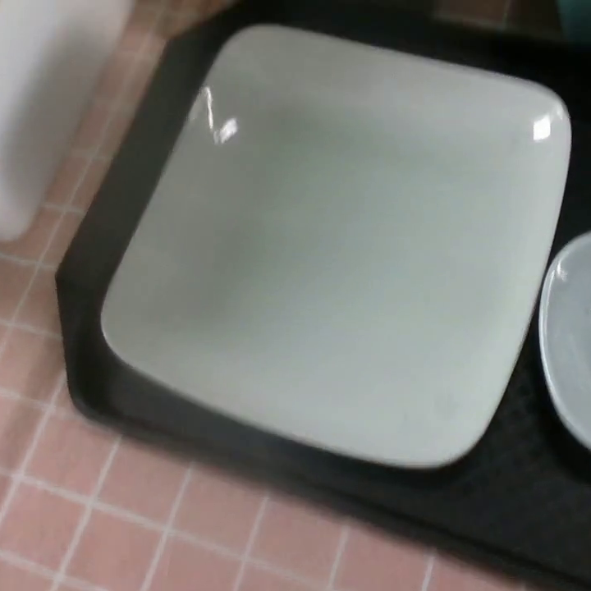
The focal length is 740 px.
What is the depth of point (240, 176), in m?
0.478
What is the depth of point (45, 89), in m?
0.455
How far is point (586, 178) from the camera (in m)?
0.464
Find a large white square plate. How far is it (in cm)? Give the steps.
Position in the image: (323, 292)
Edges: (277, 433), (400, 53)
Size in the image = √((400 - 277)² + (433 - 53)²) = 399 px
Physical size ≈ 25.1 cm
Depth = focal length × physical size / size in the image = 740 × 25.1 / 399 = 46.6 cm
